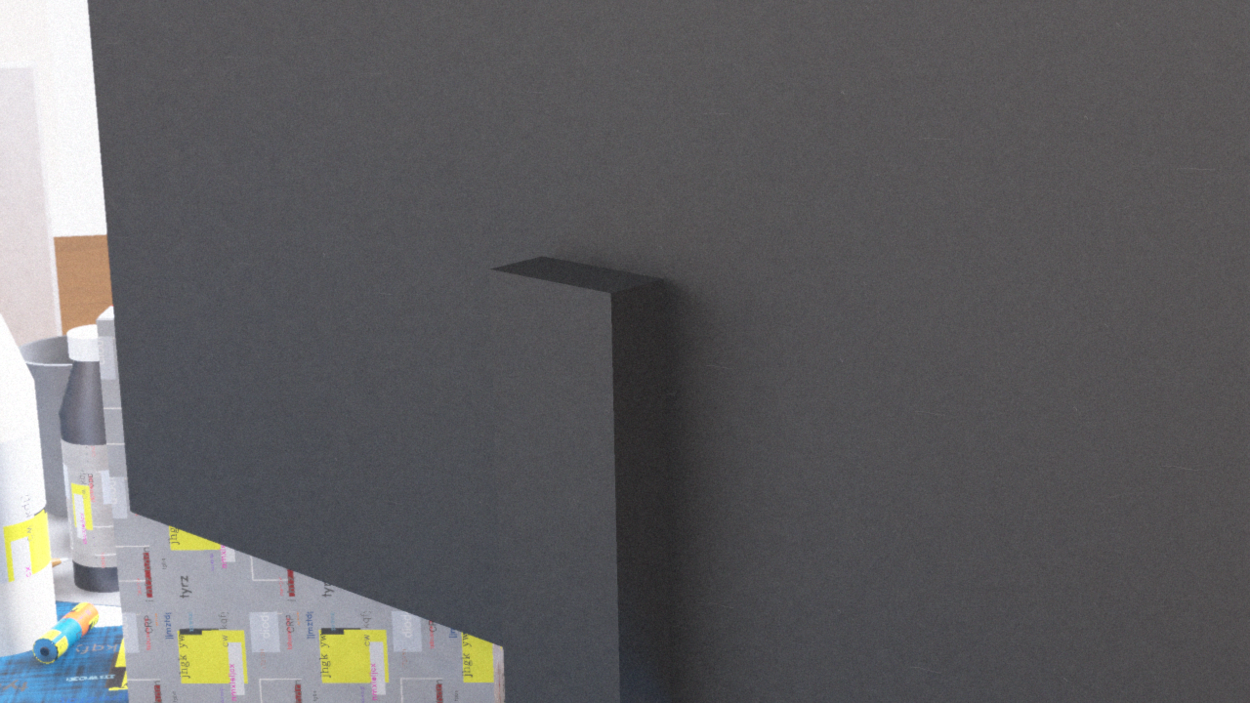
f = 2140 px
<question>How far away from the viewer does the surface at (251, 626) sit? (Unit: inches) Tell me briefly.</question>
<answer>39.1 inches.</answer>
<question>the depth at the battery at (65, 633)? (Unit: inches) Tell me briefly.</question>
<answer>43.7 inches from the camera.</answer>
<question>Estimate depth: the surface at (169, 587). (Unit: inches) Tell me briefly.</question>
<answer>Roughly 39.0 inches from the viewpoint.</answer>
